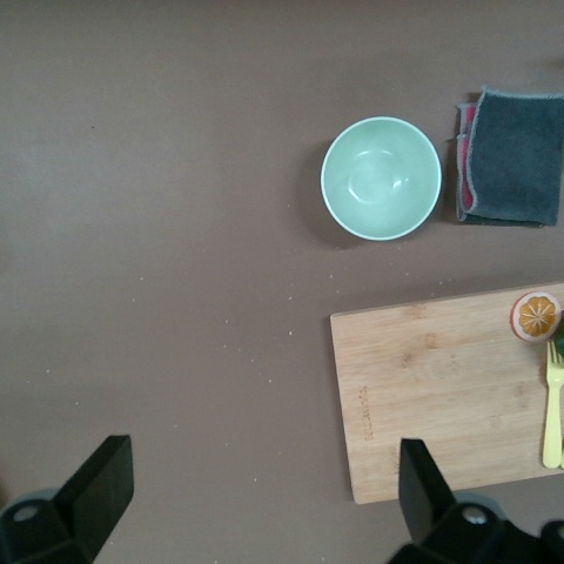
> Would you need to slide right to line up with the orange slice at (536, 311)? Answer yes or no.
Yes
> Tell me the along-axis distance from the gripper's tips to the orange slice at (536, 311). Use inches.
About 13.5 inches.
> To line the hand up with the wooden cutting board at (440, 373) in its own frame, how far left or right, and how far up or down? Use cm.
Move the gripper 17.4 centimetres to the right and 8.4 centimetres down.
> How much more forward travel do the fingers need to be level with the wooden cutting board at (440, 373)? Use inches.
The wooden cutting board at (440, 373): 13.7 inches.
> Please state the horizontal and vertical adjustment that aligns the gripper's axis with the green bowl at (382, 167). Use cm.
In gripper coordinates, pointing the fingers straight at the green bowl at (382, 167) calls for a shift of 10.1 centimetres to the right and 14.5 centimetres up.
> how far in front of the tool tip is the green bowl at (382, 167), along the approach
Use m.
Roughly 0.333 metres.
